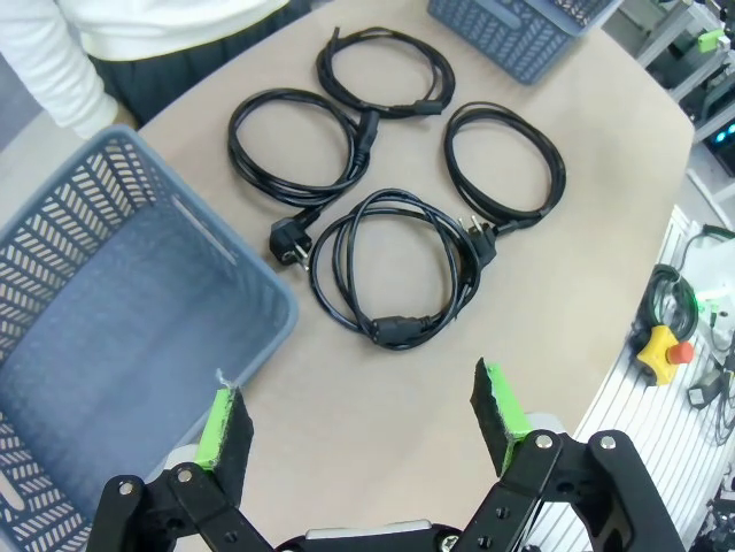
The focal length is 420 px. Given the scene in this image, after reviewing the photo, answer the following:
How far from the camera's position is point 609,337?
1.490ft

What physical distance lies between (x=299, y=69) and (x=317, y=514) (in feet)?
1.625

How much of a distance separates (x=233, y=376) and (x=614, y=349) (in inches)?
17.30

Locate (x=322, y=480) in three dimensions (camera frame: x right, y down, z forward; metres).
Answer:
(-0.044, 0.183, 0.356)

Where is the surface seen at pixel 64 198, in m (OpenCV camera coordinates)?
(-0.251, -0.069, 0.273)

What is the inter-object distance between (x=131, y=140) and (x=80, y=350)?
8.31 inches

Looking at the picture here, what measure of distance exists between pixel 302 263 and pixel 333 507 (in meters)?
0.235

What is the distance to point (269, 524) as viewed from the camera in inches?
13.19

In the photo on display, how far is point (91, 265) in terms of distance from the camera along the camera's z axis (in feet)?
1.171

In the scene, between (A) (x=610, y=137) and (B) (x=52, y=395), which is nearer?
(B) (x=52, y=395)

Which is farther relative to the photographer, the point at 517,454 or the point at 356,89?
the point at 356,89

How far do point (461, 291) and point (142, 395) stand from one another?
327 mm

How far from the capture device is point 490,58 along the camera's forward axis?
1.744ft

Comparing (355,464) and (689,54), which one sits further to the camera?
(689,54)

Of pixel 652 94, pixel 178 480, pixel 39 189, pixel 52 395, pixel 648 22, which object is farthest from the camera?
pixel 648 22

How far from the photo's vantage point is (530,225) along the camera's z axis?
18.21 inches

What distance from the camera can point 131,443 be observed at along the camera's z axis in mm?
326

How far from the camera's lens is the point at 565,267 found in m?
0.465

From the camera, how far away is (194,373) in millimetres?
357

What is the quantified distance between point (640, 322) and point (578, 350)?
0.314 metres

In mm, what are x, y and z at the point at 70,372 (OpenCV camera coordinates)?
(-294, 88, 328)

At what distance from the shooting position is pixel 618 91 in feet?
1.925

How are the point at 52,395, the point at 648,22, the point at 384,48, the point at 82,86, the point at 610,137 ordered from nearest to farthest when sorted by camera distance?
the point at 52,395 → the point at 82,86 → the point at 384,48 → the point at 610,137 → the point at 648,22
